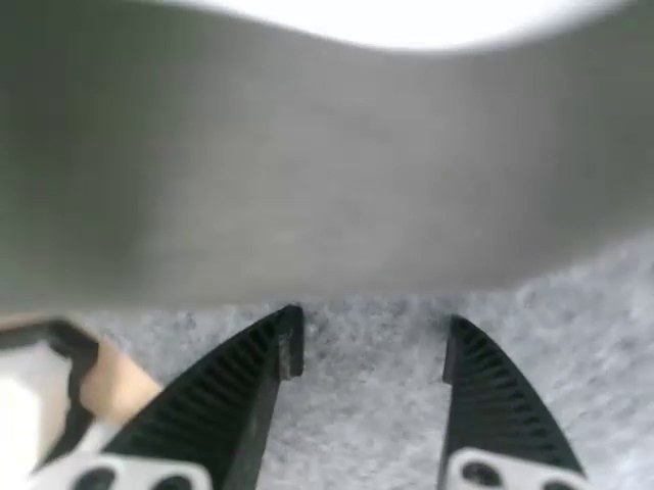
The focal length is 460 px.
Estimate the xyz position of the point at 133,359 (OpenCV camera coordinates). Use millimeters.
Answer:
(-58, 33, 132)

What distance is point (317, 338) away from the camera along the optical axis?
0.13 meters

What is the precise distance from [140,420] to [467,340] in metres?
0.07

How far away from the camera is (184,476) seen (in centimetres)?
7.4

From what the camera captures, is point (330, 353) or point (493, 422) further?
point (330, 353)

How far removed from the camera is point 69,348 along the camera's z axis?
123mm

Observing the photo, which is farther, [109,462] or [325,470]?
[325,470]

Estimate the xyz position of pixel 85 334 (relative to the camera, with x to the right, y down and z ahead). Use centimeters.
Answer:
(-7.0, 2.5, 12.8)

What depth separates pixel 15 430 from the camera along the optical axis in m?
0.11

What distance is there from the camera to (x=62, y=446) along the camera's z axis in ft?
0.40

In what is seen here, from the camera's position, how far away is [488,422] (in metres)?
0.09

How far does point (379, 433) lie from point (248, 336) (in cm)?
6.1

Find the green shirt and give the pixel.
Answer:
(308, 195)

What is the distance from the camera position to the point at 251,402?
93mm

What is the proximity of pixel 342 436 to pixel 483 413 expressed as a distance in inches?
2.70

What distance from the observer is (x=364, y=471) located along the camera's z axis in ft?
0.49

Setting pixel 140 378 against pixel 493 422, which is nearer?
pixel 493 422
